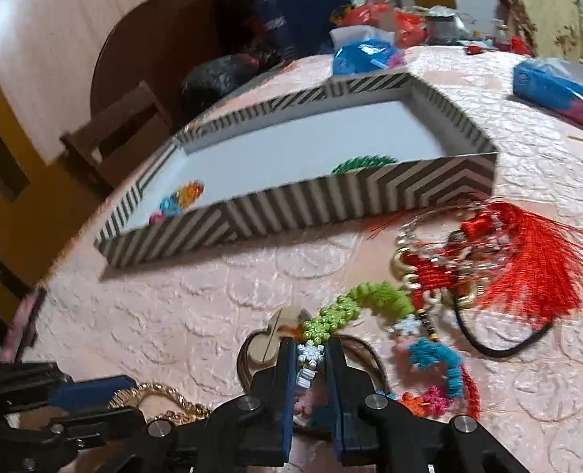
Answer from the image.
The estimated distance from the dark wooden chair at column 114, row 133 to point column 531, row 360 is 1.030 meters.
The estimated depth of the dark wooden chair at column 114, row 133 from the camera is 0.760 meters.
Measured from the camera, point column 359, row 227 is 0.180 meters away.
The depth at point column 527, row 174 is 0.167 meters.
